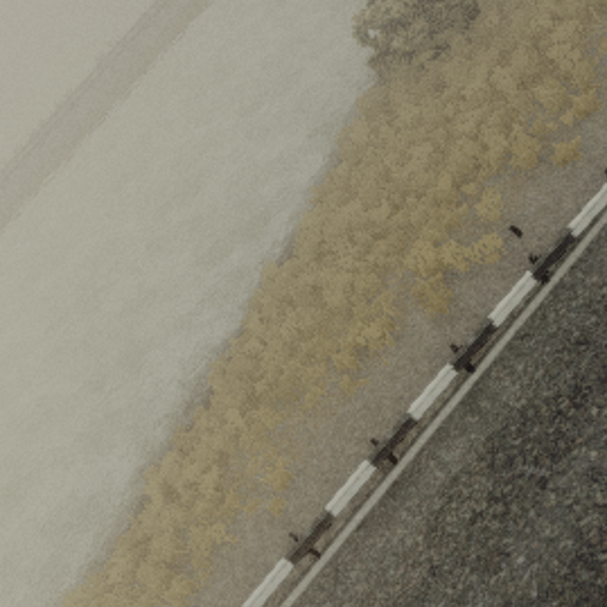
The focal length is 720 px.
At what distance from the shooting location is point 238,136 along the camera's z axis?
2527cm

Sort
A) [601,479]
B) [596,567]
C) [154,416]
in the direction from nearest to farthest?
[596,567]
[601,479]
[154,416]

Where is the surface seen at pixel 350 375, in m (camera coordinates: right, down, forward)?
(0.86, 1.43, 14.29)

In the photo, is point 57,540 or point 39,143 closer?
point 57,540

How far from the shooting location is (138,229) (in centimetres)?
2565

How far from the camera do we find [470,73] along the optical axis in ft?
59.8

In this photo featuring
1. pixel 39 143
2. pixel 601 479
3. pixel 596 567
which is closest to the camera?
pixel 596 567

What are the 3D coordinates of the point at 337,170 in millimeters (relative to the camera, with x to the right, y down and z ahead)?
(765, -3389, 18811)

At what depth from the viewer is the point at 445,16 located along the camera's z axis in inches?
754

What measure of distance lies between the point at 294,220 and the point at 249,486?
8.01 metres

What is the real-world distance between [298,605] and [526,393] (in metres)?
4.93

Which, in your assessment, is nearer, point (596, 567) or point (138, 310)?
point (596, 567)

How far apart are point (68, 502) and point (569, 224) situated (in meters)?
13.4

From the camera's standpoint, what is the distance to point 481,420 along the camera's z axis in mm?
11706

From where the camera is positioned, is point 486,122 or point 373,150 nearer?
point 486,122

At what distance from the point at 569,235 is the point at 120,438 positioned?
1178 cm

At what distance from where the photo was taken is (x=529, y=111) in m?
16.2

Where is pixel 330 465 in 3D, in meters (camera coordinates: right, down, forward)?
(0.43, 2.97, 13.16)

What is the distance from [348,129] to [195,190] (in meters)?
7.38

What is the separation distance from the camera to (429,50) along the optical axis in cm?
1922

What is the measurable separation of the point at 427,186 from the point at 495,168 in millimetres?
1795
